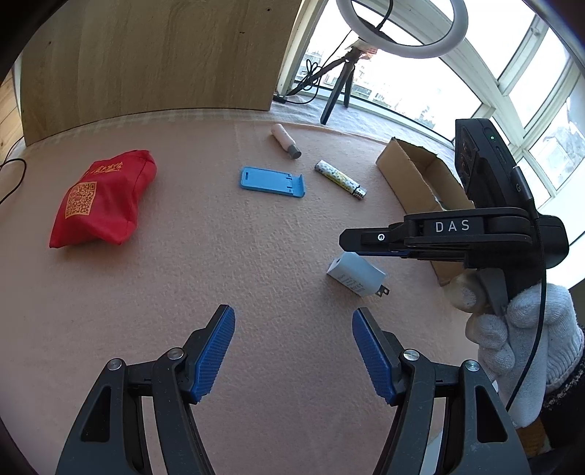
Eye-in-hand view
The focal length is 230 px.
1. Taking 60 mm as the threshold, is the surface at (329,437) beyond it from the camera? Answer in JSON.
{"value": true}
2. Estimate the distance that separates the surface at (287,307) and the surface at (276,405). (in mm) Roughly is fine. Answer in JSON.
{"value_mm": 88}
3. How far does the surface at (287,307) lie from the point of view of this shot? (in mm) Roughly is fine. Answer in JSON.
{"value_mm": 196}
4. Order the surface at (372,99) and the surface at (131,303) by distance to the camera: which is closest? Answer in JSON.
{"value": "surface at (131,303)"}
5. Need the camera-distance difference: the surface at (425,143) minus the surface at (276,405). (in mm) Roughly is fine. Answer in JSON.
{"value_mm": 489}
6. Quick one: depth of the surface at (291,149)? (in mm) Roughly is fine. Answer in JSON.
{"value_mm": 300}
